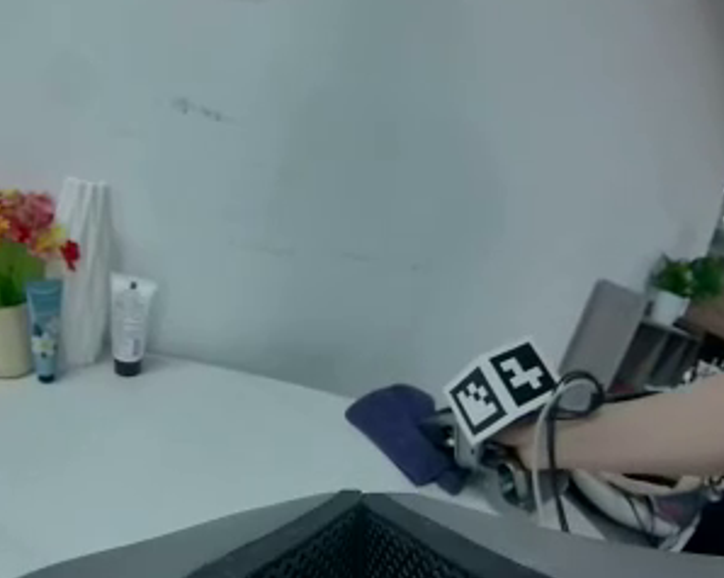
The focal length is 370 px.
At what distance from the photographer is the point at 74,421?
0.29 meters

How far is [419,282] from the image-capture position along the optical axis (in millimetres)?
622

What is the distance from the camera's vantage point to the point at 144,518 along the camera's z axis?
22.7cm

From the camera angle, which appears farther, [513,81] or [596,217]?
[596,217]

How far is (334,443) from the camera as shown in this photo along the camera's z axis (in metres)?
0.40

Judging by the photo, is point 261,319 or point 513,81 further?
point 513,81

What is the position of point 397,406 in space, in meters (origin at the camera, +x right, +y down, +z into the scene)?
(0.048, 0.157, 0.472)

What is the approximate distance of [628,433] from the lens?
0.796 feet

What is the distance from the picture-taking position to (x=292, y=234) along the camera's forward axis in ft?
1.64

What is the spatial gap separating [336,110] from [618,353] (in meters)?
0.86

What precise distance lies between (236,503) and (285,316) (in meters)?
0.29

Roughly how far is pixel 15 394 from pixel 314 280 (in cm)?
40.0

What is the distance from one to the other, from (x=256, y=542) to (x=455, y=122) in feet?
1.99

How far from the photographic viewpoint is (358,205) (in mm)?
528

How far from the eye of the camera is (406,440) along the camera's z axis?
0.42 metres

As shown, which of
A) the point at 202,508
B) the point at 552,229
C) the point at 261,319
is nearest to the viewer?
the point at 202,508

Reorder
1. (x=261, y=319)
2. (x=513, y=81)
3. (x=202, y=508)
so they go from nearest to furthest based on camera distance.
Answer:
(x=202, y=508) → (x=261, y=319) → (x=513, y=81)

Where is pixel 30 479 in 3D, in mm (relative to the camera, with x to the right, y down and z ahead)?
(-267, 150, 209)

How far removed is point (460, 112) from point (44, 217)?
0.58 metres

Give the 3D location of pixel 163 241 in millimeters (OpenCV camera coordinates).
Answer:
(-248, -62, 426)

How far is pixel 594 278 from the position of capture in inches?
34.63

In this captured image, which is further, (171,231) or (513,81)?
(513,81)

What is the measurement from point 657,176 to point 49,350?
4.548 feet
